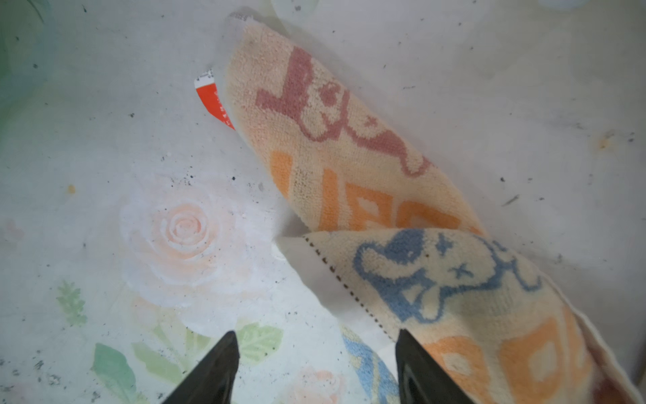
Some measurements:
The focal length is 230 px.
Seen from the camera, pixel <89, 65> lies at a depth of six inches.
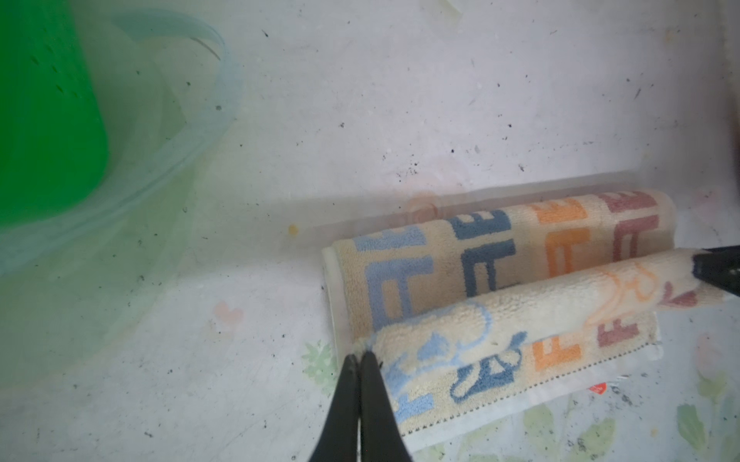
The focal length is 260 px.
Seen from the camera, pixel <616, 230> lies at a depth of seven inches.
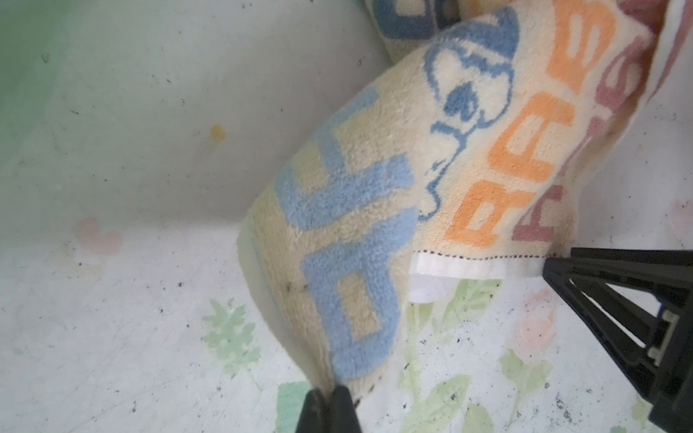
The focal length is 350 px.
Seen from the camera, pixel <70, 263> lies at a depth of five inches.
